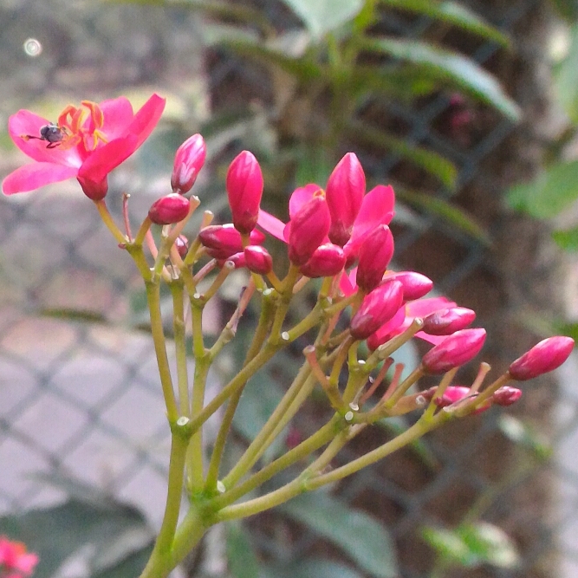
depth from camera for the small fly @ (49, 135)
Round it. Don't use digits. -> fourteen centimetres
What distance is the red flower in background @ (80, 143) from the camera at? Round it. Don't use digits. -> fourteen centimetres
Tell me the distance between the pink flower bud @ (345, 197) and the red flower in background @ (80, 143). Round it. Don't use digits. -> four centimetres
Where along the depth axis is the flower petal @ (37, 145), counting from the camera? Round it. Don't use digits. -> fourteen centimetres
Now find how far the small fly @ (49, 135) is from the green stem @ (160, 349). Round it. Don't use digits. -> four centimetres
Taking depth into account, what's the distance between the flower petal @ (37, 145) and the spot at pixel (334, 209)? Round it. Don't use digits. -> four centimetres
